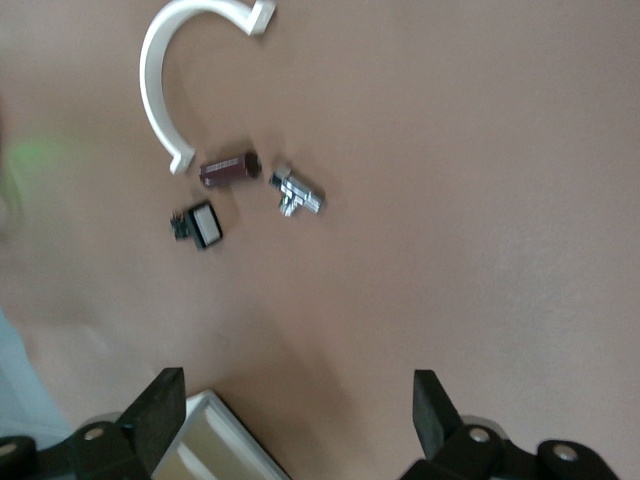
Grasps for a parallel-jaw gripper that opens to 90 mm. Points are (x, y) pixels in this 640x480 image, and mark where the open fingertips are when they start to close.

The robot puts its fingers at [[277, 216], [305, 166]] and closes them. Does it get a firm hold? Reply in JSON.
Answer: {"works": true}

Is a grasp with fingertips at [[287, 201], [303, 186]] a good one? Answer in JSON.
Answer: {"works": false, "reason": "too_narrow"}

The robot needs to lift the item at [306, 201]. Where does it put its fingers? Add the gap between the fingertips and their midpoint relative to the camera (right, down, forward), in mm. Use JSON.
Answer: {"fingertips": [[281, 215], [309, 173]], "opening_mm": 60, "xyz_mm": [-29, -51, 404]}

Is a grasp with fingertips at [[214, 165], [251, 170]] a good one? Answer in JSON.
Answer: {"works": false, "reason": "too_narrow"}

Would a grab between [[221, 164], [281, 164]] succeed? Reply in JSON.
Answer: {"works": false, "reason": "finger_hits_object"}

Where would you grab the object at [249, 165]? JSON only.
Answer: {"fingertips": [[225, 147], [239, 187]]}

